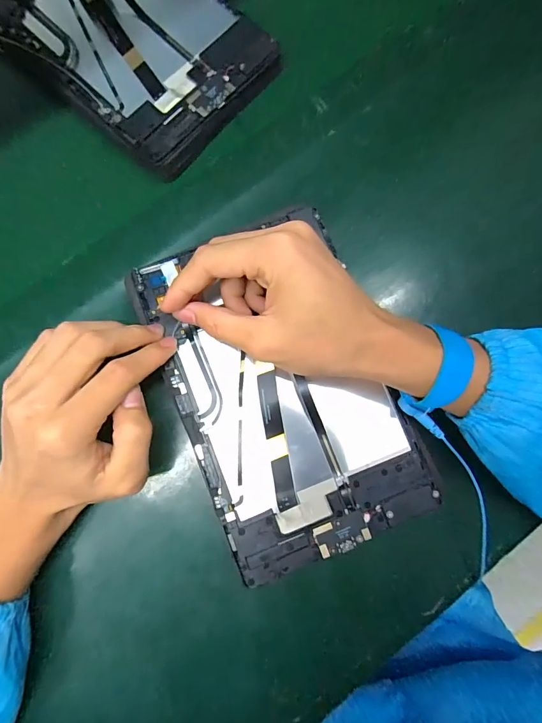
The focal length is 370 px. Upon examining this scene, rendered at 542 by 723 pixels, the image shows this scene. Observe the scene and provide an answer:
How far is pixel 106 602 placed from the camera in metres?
0.270

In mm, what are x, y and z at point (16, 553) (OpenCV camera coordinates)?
(-161, 121, 231)

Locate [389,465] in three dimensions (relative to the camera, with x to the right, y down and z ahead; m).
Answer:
(0.084, 0.074, 0.259)

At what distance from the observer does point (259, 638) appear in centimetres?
26.8

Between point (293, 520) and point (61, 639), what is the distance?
0.191 metres

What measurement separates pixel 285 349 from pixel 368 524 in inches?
5.43

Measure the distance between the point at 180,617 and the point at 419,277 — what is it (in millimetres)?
636

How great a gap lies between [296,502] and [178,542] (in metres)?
0.099

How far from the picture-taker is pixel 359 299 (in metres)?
0.224

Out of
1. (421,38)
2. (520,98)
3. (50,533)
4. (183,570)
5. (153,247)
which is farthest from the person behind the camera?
(421,38)

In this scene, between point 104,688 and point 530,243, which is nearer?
point 104,688

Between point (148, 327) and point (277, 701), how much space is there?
282 millimetres

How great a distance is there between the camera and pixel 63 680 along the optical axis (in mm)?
262

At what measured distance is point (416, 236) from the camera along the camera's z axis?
2.201 ft

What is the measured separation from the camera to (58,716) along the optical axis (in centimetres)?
25.7

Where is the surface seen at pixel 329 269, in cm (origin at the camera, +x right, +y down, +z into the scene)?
(3.4, -5.4, 21.4)

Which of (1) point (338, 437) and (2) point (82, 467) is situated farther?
(1) point (338, 437)

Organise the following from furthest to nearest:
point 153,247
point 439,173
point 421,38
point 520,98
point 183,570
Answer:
point 439,173
point 421,38
point 520,98
point 153,247
point 183,570

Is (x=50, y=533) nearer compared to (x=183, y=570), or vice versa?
(x=50, y=533)

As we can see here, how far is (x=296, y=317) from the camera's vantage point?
21.2cm

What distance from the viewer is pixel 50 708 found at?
0.844 ft

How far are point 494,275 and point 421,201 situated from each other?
0.177 m

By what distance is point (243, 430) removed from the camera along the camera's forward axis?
26.3 cm
